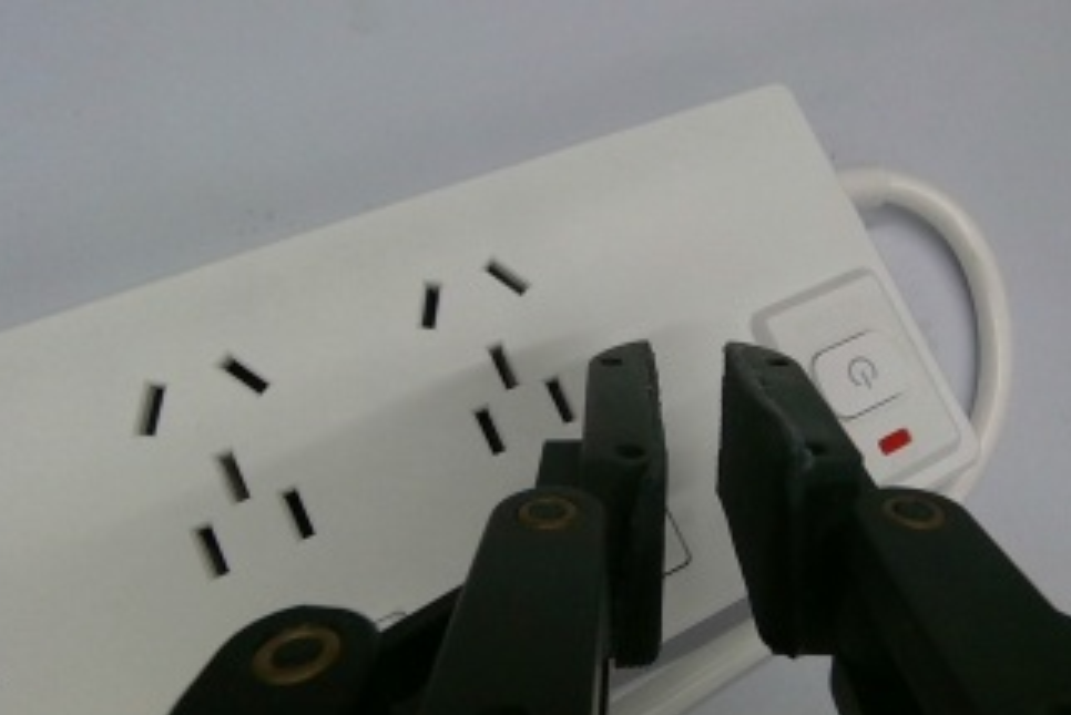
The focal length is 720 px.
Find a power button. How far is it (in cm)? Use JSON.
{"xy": [859, 377], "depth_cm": 13.0}
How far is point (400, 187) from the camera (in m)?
0.147
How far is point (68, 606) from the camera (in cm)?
9.9
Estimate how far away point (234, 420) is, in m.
0.108
